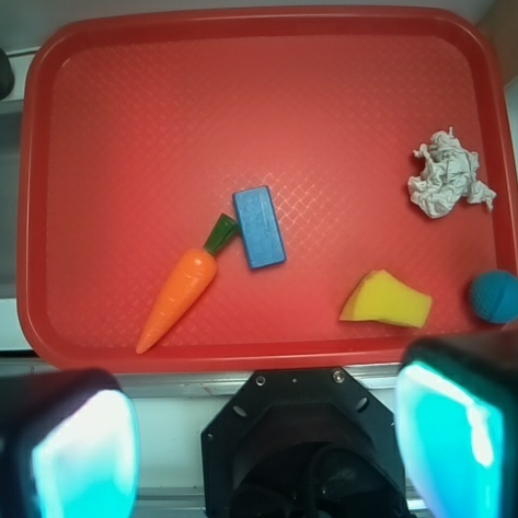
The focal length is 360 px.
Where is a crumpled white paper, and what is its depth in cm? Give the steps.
Pixel: (448, 175)
Edge pixels: (409, 195), (478, 164)
Apparent size = sqrt((478 - 409)**2 + (195 - 164)**2) = 76 px
Real size ~ 6.7 cm
Depth = focal length * real size / apparent size = 360 * 6.7 / 76 = 31.7 cm
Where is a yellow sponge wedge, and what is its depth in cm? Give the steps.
Pixel: (387, 301)
Edge pixels: (352, 294), (431, 302)
Apparent size = sqrt((431 - 352)**2 + (302 - 294)**2) = 79 px
Real size ~ 6.5 cm
Depth = focal length * real size / apparent size = 360 * 6.5 / 79 = 29.6 cm
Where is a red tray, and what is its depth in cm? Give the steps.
Pixel: (134, 105)
Edge pixels: (19, 197), (515, 179)
Apparent size = sqrt((515 - 19)**2 + (197 - 179)**2) = 496 px
Real size ~ 41.8 cm
Depth = focal length * real size / apparent size = 360 * 41.8 / 496 = 30.3 cm
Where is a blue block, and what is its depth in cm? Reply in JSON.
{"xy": [261, 226], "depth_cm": 29.2}
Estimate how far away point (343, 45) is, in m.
0.32
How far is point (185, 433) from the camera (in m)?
0.30
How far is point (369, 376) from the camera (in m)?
0.29
